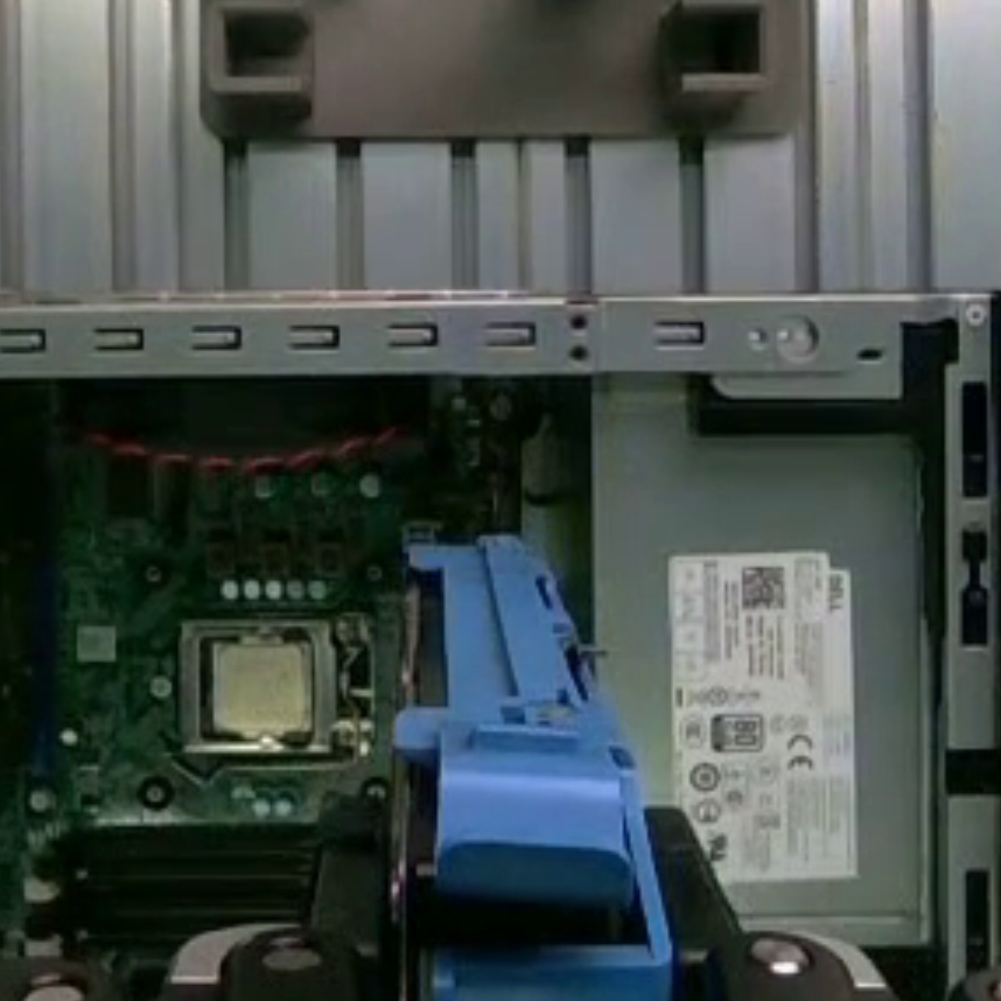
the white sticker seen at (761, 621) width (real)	4 cm
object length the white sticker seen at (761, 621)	8 cm
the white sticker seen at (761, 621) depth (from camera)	32 cm
